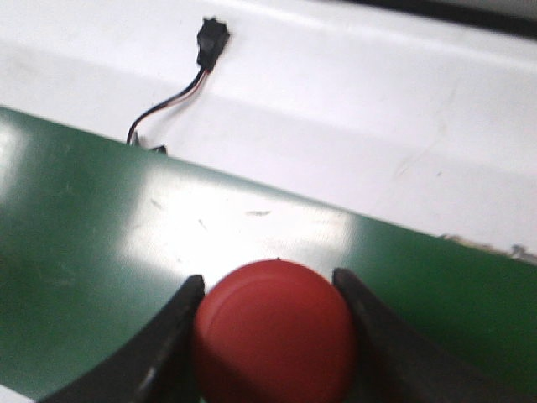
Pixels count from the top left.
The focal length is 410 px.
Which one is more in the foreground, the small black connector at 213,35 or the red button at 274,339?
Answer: the red button
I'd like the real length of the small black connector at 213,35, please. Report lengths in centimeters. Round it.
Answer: about 4 cm
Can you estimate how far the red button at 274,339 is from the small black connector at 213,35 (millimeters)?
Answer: about 297 mm
